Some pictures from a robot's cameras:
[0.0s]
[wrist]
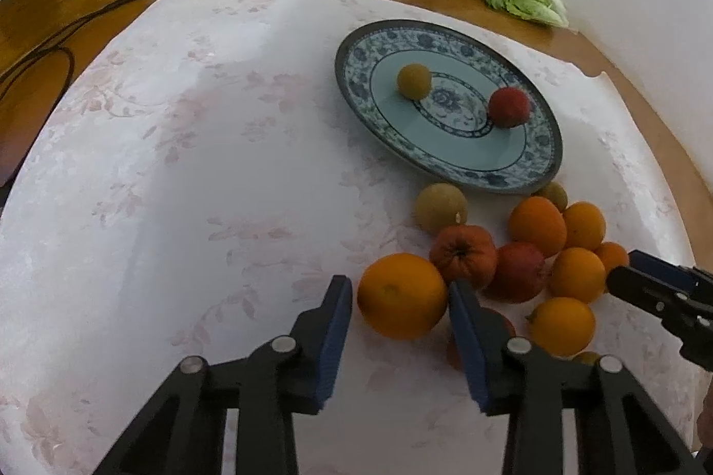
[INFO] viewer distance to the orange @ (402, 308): 4 inches
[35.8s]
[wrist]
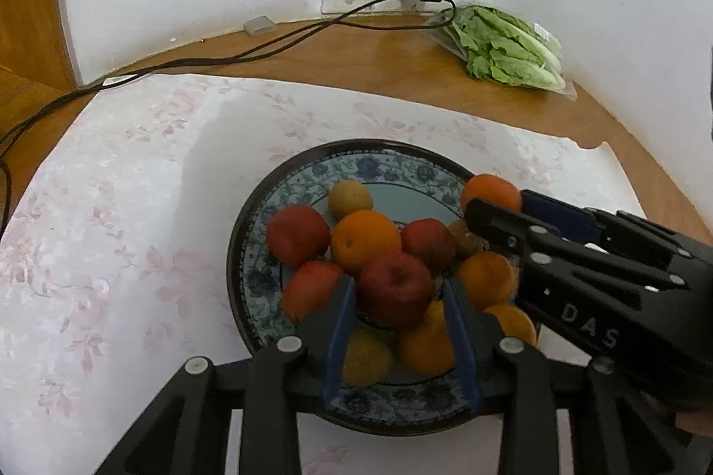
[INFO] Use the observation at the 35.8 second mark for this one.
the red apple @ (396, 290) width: 1 inch
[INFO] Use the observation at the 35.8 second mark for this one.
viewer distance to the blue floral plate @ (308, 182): 7 inches
